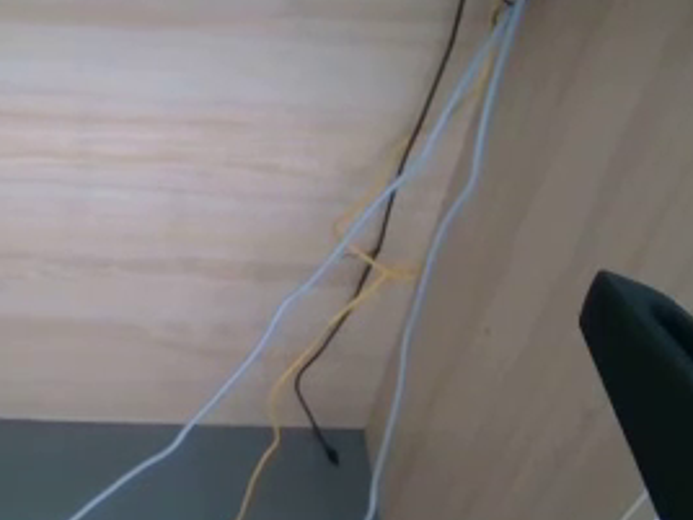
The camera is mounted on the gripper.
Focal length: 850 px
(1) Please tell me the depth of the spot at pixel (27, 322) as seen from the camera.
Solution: 102.4 cm
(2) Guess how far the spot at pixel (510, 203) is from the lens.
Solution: 82.5 cm
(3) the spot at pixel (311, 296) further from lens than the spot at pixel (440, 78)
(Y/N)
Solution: Y
